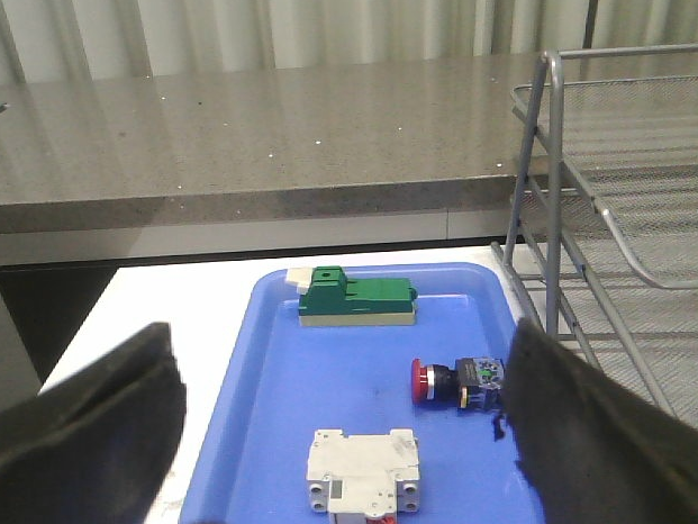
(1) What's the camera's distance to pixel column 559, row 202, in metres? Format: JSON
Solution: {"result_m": 0.424}
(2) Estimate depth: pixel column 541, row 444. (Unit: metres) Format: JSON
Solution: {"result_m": 0.098}
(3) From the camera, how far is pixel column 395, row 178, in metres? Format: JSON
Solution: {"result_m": 0.653}
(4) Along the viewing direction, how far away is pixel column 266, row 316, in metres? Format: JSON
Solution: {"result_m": 0.571}
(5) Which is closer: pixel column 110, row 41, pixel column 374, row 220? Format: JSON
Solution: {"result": "pixel column 374, row 220"}
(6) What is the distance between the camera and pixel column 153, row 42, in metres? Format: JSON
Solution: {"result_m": 1.128}
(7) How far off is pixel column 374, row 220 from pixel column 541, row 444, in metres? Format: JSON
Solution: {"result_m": 0.581}
